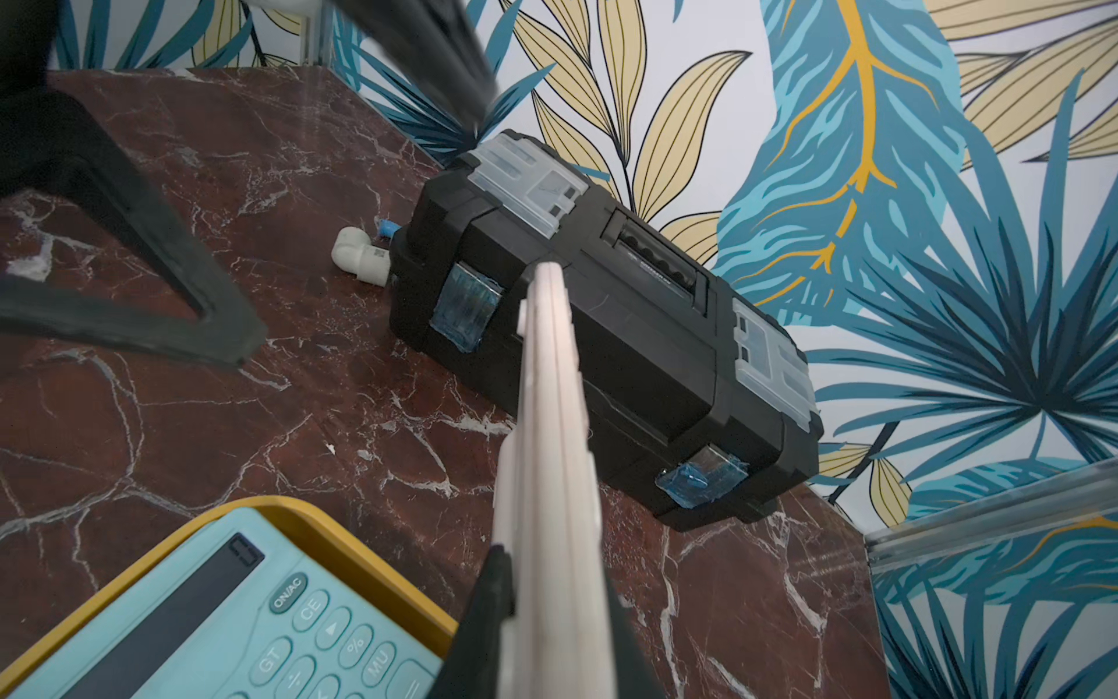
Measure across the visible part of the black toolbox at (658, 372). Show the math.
Actual size ≈ 37.9 cm
Edge pixels: (418, 203), (807, 477)
Apparent size = √((807 − 418)² + (477 − 203)²) = 476 px
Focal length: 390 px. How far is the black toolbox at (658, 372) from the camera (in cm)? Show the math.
Depth = focal length × actual size / apparent size = 390 × 37.9 / 476 = 31.1 cm
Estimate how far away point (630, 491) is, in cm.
42.5
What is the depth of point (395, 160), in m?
0.59
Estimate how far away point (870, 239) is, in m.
0.47
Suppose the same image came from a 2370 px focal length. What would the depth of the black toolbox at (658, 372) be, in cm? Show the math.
Depth = focal length × actual size / apparent size = 2370 × 37.9 / 476 = 188.7 cm
